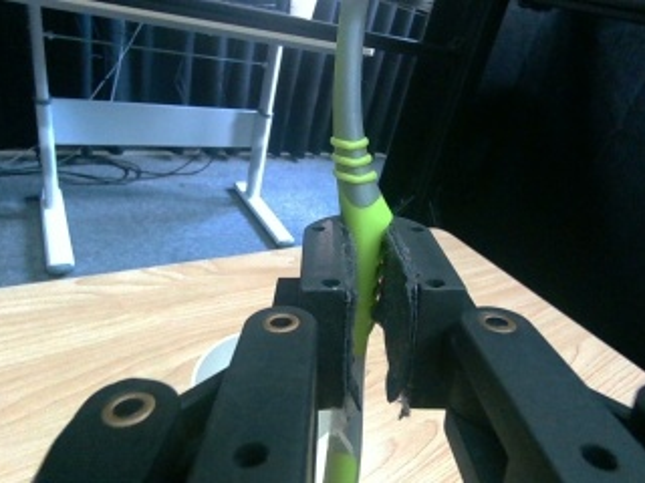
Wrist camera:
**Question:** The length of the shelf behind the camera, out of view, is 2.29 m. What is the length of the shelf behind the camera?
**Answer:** The shelf behind the camera is 2.29 m long.

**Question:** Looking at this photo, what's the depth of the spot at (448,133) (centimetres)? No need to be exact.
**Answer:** 131 cm

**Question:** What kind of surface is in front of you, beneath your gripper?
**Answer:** It is a table top with a light wood-grain finish.

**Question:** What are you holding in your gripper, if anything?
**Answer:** I'm holding a slim green and grey object that looks like a toothbrush.

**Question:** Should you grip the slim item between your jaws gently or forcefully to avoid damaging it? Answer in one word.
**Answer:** Gently

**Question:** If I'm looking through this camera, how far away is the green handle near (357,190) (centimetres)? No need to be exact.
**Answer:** 10 cm

